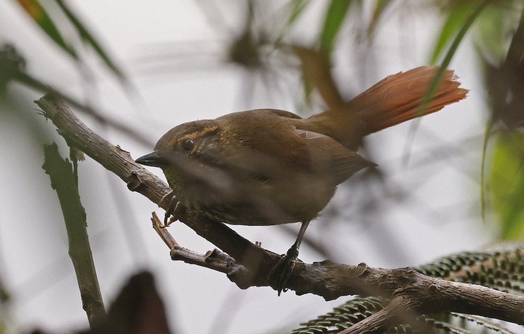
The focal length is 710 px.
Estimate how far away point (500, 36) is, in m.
0.420
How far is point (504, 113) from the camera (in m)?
0.309
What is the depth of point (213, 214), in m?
0.336
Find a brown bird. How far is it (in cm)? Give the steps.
Location: (285, 156)
Edges: (170, 197), (466, 91)
Apparent span = √((466 − 170)² + (197 − 91)²) = 314 px
Real span ≈ 15.5 cm
Distance from the camera = focal length × real span ÷ apparent span = 710 × 15.5 ÷ 314 = 35.0 cm
